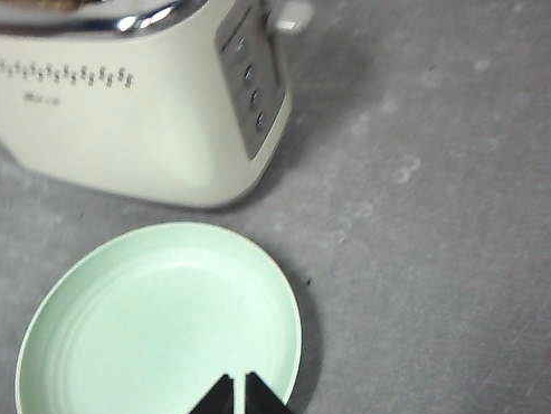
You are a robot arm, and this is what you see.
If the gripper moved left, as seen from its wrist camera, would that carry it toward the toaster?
Yes.
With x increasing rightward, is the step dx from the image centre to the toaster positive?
No.
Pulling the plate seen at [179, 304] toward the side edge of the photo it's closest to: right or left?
Left.
